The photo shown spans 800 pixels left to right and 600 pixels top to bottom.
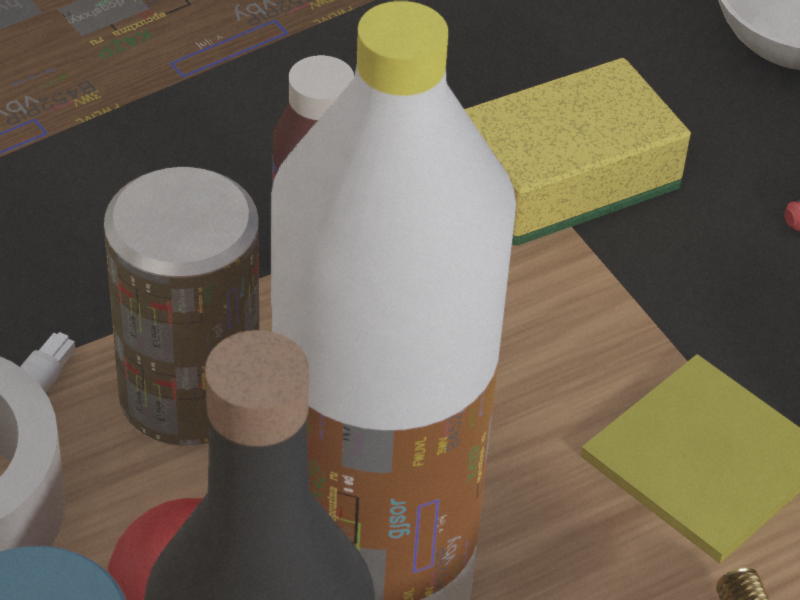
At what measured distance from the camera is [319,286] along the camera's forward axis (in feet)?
2.437

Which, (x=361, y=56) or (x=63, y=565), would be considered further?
(x=63, y=565)

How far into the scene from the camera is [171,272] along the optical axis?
887 millimetres

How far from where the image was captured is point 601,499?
0.966 m

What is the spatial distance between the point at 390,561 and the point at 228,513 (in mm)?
216

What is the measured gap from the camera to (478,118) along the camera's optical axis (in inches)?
42.42

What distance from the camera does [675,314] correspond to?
1046mm

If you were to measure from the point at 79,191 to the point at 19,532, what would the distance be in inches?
9.52

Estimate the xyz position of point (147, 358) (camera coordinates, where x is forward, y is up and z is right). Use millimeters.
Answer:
(931, -26, -111)

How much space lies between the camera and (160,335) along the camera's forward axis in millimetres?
916

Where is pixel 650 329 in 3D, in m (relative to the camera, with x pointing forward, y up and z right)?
(1.038, -0.014, 0.123)

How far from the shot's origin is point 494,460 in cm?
97.8

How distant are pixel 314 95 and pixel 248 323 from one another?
0.110 m

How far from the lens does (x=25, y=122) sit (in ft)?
8.209

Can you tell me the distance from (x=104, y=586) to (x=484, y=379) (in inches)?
6.48

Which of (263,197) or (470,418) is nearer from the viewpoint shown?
(470,418)

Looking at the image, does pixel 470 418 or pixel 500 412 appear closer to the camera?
pixel 470 418
